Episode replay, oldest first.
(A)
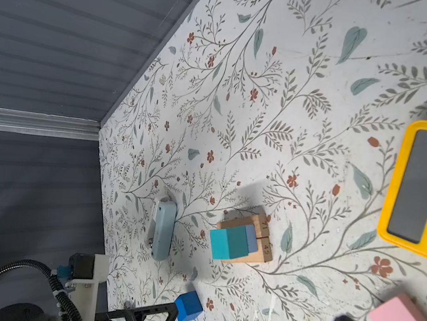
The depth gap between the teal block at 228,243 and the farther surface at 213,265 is 10.7 cm.
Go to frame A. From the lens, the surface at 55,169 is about 80.0 cm away.
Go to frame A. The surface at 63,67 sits 61.4 cm from the camera.
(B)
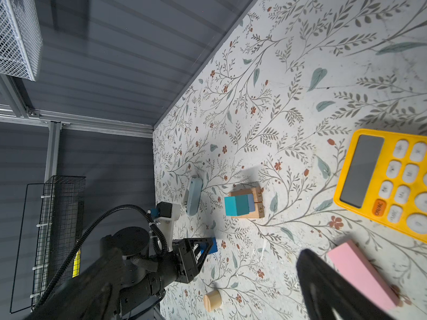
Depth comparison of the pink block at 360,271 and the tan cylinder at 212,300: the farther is the tan cylinder.
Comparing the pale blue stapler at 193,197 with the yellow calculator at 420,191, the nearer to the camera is the yellow calculator.
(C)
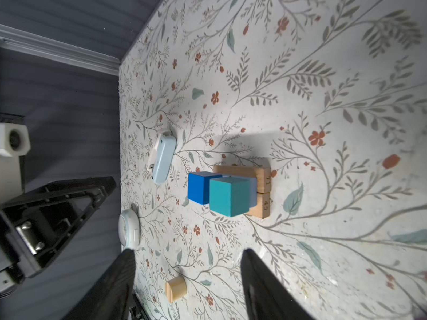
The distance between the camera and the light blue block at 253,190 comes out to 19.7 cm.
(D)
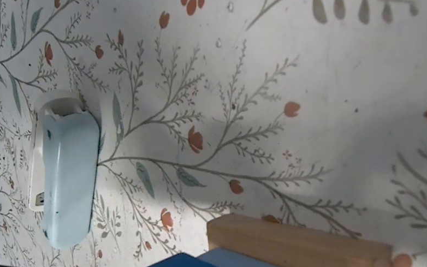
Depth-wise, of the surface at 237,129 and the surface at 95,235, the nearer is the surface at 237,129.
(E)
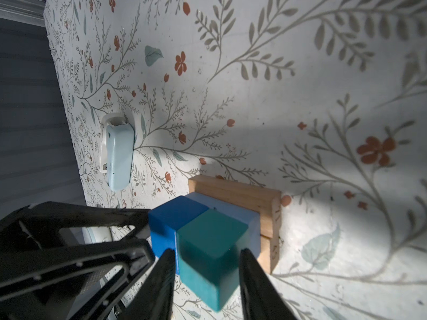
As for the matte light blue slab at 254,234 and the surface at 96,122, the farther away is the surface at 96,122.
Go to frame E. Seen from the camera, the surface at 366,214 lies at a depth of 9.1 cm.
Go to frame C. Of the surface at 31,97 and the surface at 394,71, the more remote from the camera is the surface at 31,97.
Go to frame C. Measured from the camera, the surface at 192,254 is 31.2 cm away.
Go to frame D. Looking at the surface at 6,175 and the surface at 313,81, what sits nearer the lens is the surface at 313,81.
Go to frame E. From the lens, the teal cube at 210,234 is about 9.6 cm away.
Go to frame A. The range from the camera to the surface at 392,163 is 23.4 cm.
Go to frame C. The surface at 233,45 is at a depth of 23.7 cm.
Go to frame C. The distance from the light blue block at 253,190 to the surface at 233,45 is 17.6 cm.
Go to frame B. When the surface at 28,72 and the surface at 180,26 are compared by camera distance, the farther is the surface at 180,26.
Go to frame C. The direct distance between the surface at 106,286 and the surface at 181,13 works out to 39.4 cm.
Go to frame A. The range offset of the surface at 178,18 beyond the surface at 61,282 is 21.0 cm.
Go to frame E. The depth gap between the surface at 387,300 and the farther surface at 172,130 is 8.6 cm.
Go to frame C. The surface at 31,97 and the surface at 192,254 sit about 67.2 cm from each other.
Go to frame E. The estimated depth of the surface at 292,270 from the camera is 12.3 cm.
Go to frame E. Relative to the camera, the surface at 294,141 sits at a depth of 10.5 cm.
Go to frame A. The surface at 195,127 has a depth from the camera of 44.7 cm.
